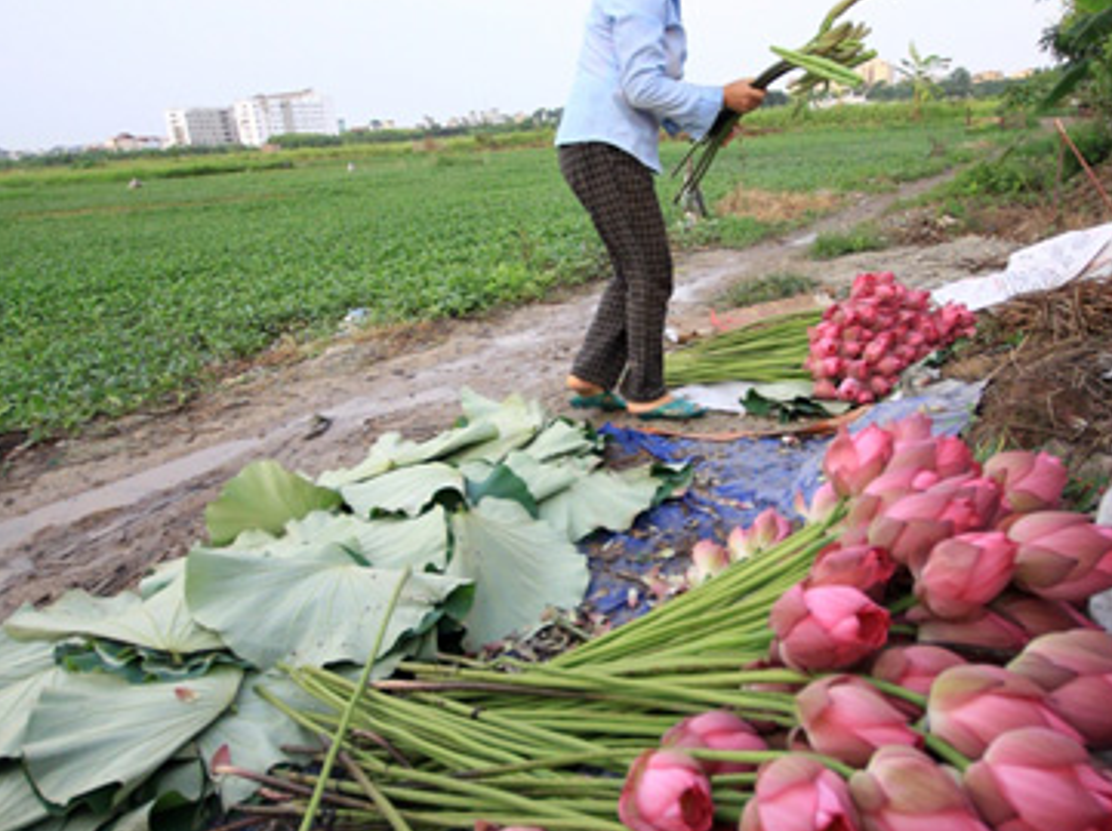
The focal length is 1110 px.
> For the log: distance between the woman at column 636, row 118 and the patterned trousers at column 633, row 269? I need it in meters.
0.42
